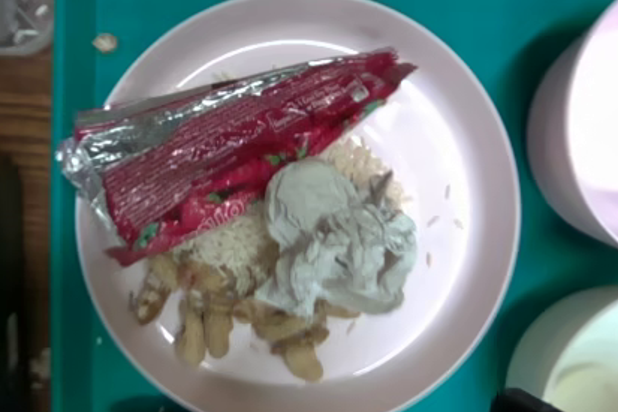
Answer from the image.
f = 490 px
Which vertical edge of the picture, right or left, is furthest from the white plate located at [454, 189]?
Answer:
left
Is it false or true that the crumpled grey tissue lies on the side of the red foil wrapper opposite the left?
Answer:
true
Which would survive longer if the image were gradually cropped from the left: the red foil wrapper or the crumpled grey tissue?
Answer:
the crumpled grey tissue
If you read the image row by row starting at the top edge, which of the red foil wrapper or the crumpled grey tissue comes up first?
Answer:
the red foil wrapper
